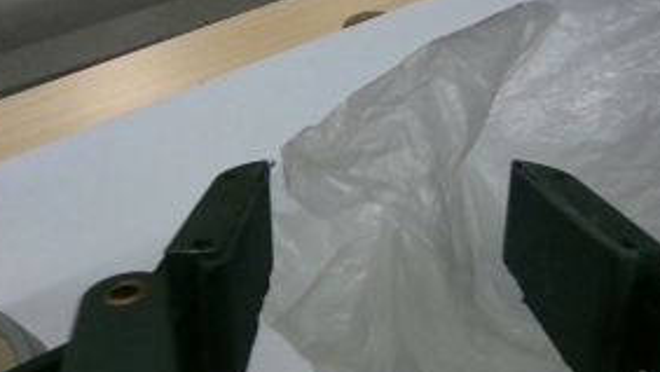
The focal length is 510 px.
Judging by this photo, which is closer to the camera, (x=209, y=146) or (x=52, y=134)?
(x=209, y=146)

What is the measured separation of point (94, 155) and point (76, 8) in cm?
176.5

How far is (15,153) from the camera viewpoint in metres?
0.354

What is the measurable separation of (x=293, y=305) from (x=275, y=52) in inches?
9.28

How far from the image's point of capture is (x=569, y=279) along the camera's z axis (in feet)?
0.273

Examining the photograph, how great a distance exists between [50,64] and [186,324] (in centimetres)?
179.1

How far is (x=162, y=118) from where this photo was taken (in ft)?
1.116

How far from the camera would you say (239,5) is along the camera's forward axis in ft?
5.723

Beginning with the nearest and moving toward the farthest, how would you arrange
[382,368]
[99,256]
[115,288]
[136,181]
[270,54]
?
[115,288], [382,368], [99,256], [136,181], [270,54]

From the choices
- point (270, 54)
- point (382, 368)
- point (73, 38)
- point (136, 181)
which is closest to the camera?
point (382, 368)

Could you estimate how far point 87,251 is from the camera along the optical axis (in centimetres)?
27.6

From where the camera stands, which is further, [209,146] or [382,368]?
[209,146]

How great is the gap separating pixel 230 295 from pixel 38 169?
29.7cm

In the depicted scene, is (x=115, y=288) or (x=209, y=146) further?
(x=209, y=146)

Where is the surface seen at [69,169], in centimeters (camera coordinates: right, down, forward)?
(-16.0, -1.0, 31.7)

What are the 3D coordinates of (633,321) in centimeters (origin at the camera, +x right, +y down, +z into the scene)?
(4.4, 2.0, 7.2)

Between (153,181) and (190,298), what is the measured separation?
248 mm

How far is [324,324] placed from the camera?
23.4cm

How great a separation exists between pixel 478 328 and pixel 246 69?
239 mm

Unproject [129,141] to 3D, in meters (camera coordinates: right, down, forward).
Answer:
(-0.127, -0.029, 0.327)

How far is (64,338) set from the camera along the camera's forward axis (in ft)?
0.807

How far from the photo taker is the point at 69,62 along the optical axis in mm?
1596

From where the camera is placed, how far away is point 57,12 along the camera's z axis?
70.19 inches
